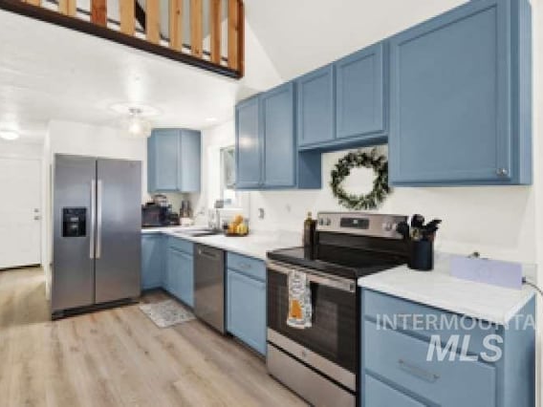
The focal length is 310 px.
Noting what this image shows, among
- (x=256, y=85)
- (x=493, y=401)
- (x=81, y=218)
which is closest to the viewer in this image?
(x=493, y=401)

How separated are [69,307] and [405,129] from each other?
12.3 ft

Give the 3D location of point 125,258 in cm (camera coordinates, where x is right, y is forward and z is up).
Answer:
(-180, 372, -68)

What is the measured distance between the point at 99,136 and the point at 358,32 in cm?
368

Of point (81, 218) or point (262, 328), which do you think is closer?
point (262, 328)

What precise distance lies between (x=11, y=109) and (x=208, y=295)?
10.3 ft

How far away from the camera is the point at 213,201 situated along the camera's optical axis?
14.9 ft

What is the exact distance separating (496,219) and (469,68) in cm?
81

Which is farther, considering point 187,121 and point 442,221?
point 187,121

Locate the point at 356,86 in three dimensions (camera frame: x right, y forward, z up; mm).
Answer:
(563, 2094, 784)

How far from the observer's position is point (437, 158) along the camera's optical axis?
1688 mm

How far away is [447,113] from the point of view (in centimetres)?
164

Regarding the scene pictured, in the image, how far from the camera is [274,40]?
273 cm

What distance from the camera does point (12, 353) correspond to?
2.56m

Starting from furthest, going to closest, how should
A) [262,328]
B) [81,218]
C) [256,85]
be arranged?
[81,218], [256,85], [262,328]

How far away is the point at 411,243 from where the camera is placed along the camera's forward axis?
183cm

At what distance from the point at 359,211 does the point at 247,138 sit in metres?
1.39

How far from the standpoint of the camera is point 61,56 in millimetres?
2161

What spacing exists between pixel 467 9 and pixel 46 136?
214 inches

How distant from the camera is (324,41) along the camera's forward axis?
2.47 meters

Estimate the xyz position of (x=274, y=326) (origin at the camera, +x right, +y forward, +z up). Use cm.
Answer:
(2, 222, -88)

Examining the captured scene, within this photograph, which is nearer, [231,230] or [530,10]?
[530,10]

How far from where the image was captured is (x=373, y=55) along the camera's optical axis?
1993mm
